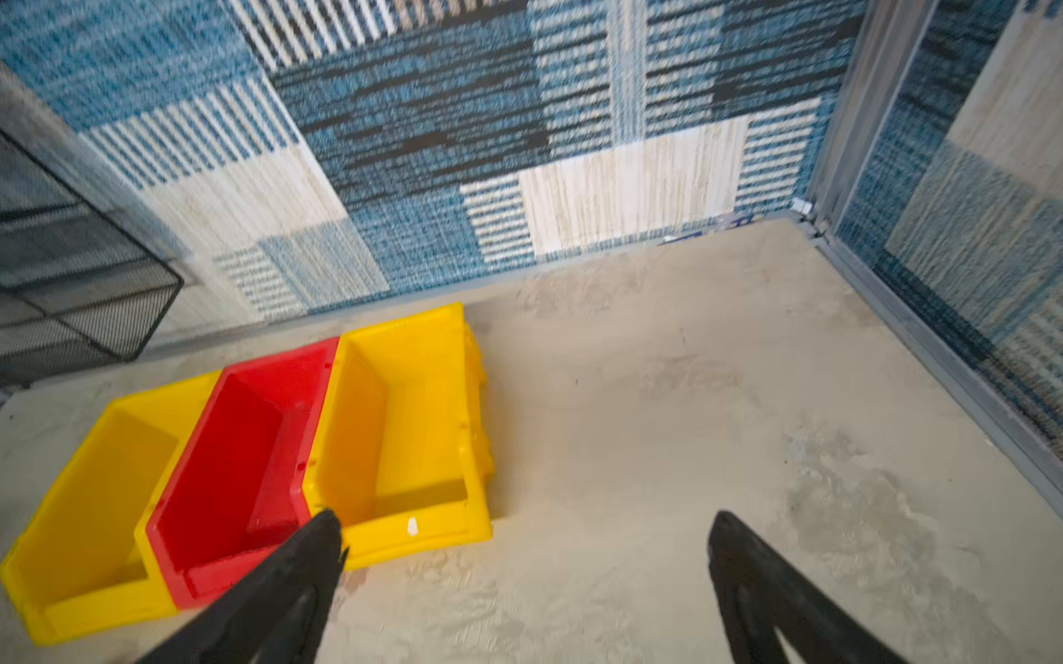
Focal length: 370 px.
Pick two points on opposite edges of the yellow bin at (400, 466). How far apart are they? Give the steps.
Physical size ≈ 18.3 cm
Edge pixels: (370, 327), (420, 550)
Size in pixels = sqrt((420 - 370)^2 + (550 - 327)^2) = 229 px
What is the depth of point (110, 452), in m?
0.354
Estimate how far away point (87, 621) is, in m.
0.283
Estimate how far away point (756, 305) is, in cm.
37.5
